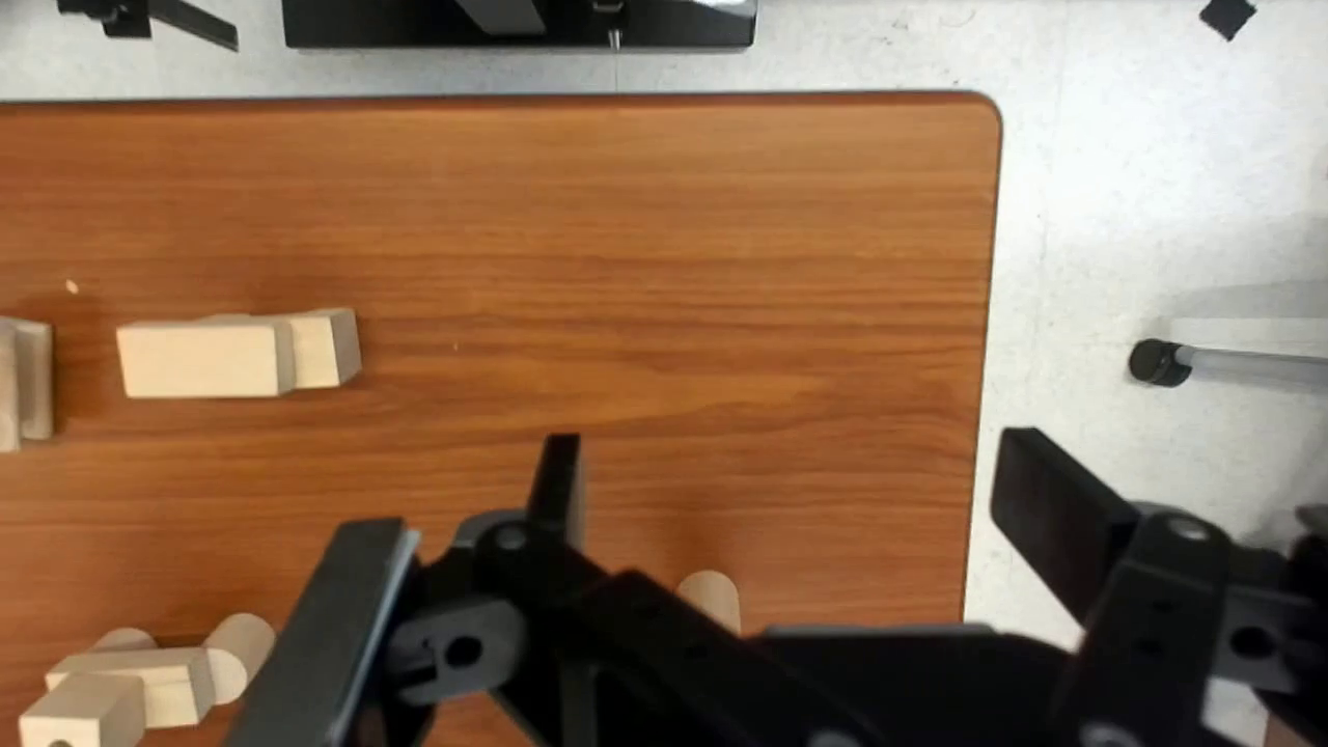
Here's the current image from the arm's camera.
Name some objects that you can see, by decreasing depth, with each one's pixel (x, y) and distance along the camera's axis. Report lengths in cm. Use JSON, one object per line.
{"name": "metal pole", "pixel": [1164, 363], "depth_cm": 111.1}
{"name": "wooden cylinder", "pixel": [712, 591], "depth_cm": 36.6}
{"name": "wooden cylinder", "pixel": [120, 638], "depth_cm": 36.6}
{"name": "wooden cylinder", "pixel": [240, 645], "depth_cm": 35.2}
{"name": "rectangular wooden block", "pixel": [178, 691], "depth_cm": 33.3}
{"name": "rectangular wooden block", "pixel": [34, 339], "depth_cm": 33.0}
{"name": "rectangular wooden block", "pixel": [326, 341], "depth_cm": 30.9}
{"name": "rectangular wooden block", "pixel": [227, 356], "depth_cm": 29.6}

